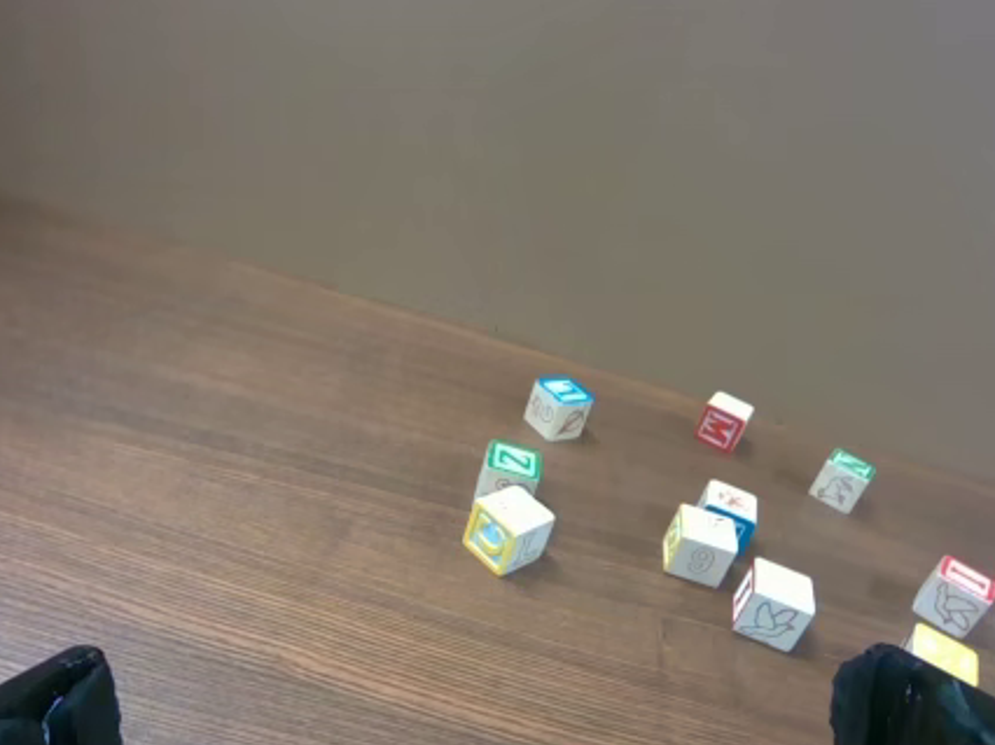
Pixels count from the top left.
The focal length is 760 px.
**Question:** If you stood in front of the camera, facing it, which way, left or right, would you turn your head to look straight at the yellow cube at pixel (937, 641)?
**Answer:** left

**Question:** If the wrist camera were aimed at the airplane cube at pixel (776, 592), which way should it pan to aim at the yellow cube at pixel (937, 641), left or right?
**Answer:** right

